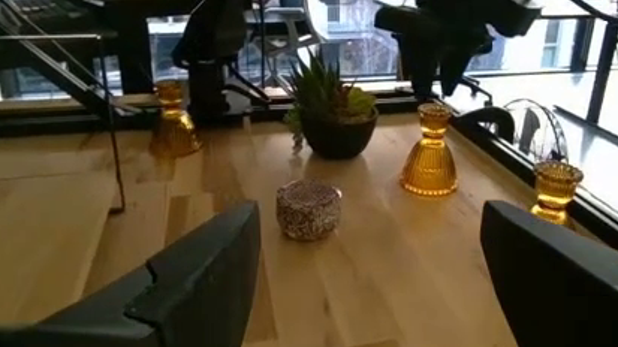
Query: So is the spot at <184, 199> further from the camera than 400 millimetres, would you say? Write 1 for yes and 0 for no.
Result: 1
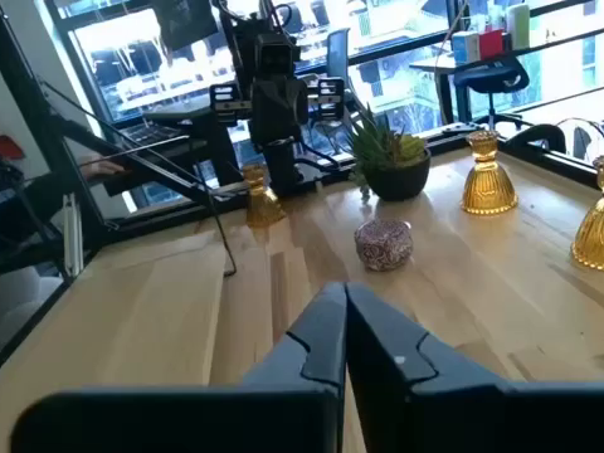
Query: So is the spot at <195, 160> further from the camera than 2000 millimetres, would you say? Write 1 for yes and 0 for no.
Result: 0
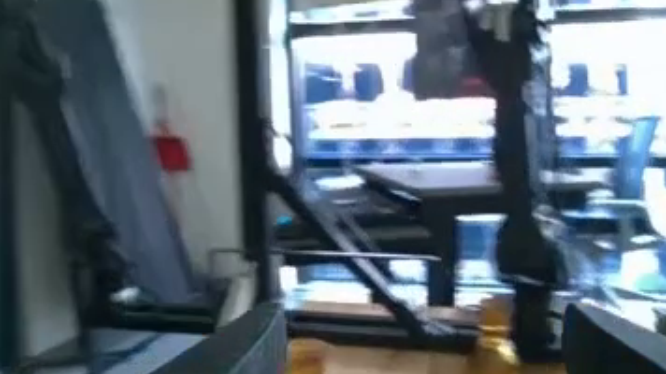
Query: So is the spot at <197, 92> further from the camera than 5300 millimetres, would you say? Write 1 for yes and 0 for no.
Result: 0
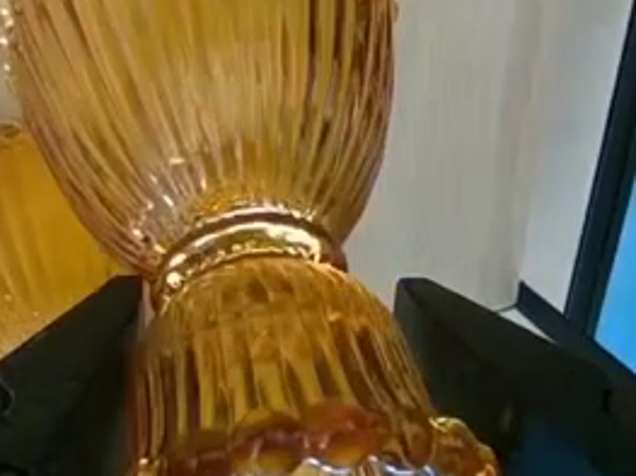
Query: So is the spot at <18, 238> further from the camera than 80 millimetres, would you say? Write 1 for yes and 0 for no.
Result: 1
